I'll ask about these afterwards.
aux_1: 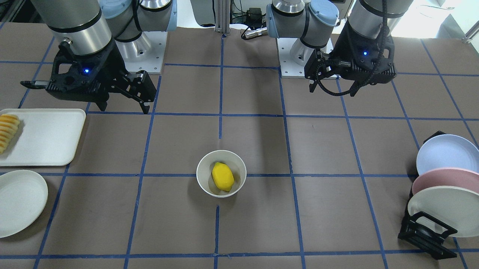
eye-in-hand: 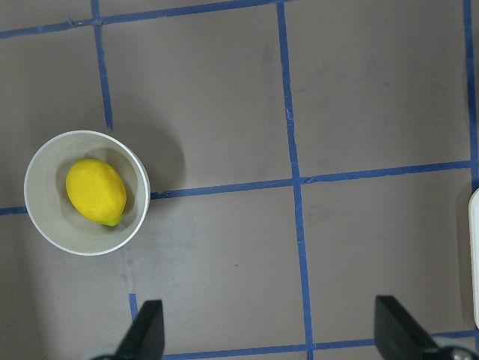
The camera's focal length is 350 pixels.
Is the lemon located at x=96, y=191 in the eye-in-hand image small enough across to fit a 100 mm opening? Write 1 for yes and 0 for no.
1
